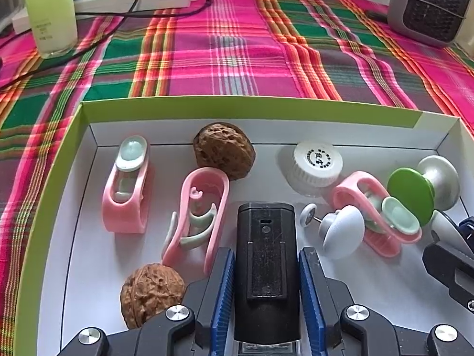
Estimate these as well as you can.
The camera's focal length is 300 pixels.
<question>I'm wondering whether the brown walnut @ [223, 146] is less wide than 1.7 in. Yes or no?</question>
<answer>yes</answer>
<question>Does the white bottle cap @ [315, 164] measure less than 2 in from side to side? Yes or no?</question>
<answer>yes</answer>
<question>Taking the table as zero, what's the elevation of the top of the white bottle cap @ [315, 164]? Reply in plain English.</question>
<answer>The top of the white bottle cap @ [315, 164] is 0.8 in above the table.</answer>
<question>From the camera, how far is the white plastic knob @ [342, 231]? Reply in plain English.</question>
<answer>The distance from the camera to the white plastic knob @ [342, 231] is 4.8 in.</answer>
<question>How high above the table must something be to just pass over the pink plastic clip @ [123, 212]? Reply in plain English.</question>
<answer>The top of the pink plastic clip @ [123, 212] is 0.9 in above the table.</answer>
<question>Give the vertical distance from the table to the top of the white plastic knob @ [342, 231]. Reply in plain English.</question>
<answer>Measured up from the table, the highest point of the white plastic knob @ [342, 231] is at 1.0 in.</answer>
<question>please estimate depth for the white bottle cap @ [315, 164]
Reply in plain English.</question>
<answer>From where the picture was taken, the white bottle cap @ [315, 164] is about 5.8 in away.</answer>
